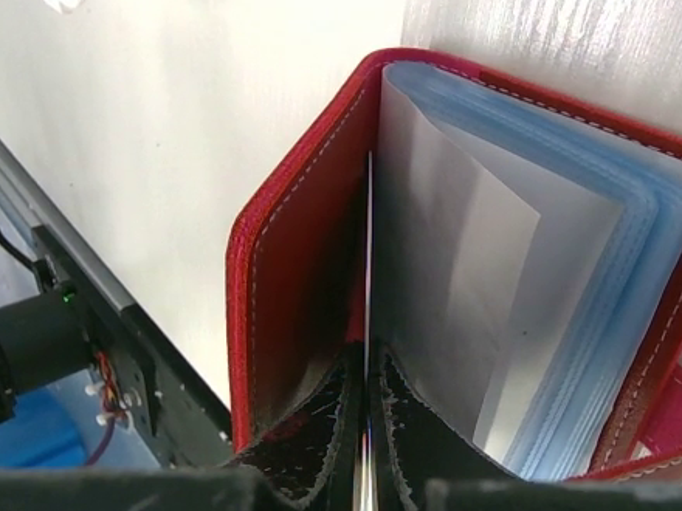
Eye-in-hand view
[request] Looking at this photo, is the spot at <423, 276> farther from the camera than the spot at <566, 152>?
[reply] Yes
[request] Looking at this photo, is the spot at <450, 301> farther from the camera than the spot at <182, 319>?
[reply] No
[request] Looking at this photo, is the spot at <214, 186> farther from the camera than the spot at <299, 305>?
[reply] Yes
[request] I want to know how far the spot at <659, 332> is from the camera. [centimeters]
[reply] Estimated at 11.2 centimetres.
